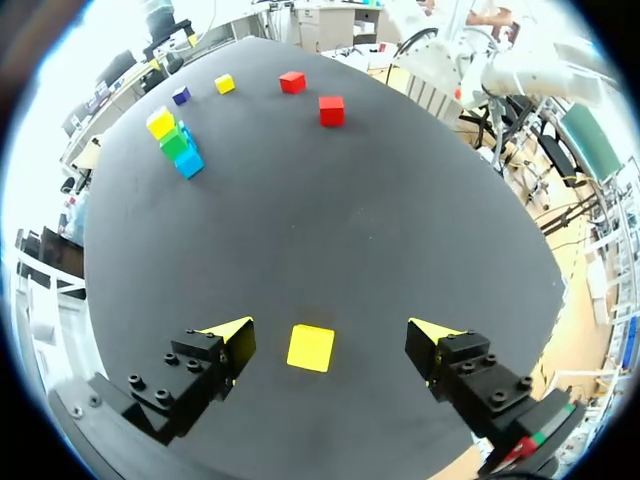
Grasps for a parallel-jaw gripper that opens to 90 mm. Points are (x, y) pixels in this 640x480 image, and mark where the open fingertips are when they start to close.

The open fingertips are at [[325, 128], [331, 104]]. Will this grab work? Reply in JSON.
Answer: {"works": true}

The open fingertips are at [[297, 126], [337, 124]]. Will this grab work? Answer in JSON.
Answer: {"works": false, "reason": "finger_hits_object"}

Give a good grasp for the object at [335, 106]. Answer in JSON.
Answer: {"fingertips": [[312, 115], [350, 115]]}

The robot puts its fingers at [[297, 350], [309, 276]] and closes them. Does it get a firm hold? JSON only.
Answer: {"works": false, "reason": "finger_hits_object"}

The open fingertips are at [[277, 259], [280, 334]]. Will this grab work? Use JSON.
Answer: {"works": false, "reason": "misses"}

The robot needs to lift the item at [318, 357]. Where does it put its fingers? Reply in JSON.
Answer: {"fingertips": [[282, 339], [344, 351]]}

